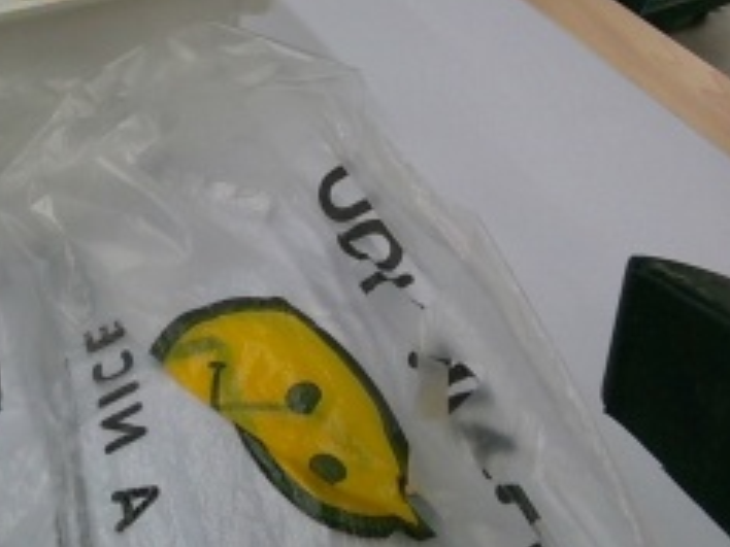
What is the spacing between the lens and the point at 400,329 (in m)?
0.24

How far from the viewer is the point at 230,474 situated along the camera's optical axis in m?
0.21

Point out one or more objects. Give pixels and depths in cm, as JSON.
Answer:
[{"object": "plastic bag", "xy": [258, 403], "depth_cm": 22.2}]

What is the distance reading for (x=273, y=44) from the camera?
220mm

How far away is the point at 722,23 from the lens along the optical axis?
5.969 ft

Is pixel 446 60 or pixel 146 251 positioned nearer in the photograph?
pixel 146 251

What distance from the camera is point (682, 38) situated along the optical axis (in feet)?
5.71

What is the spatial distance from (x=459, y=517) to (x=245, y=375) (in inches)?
3.17

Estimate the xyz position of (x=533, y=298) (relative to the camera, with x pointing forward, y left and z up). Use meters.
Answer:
(0.273, -0.064, -0.009)

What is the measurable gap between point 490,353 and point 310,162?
0.14 meters

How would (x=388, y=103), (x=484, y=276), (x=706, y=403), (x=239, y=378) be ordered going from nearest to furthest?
(x=706, y=403) → (x=484, y=276) → (x=239, y=378) → (x=388, y=103)

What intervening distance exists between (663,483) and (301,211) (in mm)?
158

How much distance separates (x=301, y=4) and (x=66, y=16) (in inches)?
7.37

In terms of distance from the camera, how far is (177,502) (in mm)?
197

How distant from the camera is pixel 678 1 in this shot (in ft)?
5.54

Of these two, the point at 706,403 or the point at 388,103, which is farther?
the point at 388,103

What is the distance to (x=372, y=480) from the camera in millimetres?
209

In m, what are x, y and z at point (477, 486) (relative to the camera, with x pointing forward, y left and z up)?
(0.193, -0.030, -0.059)
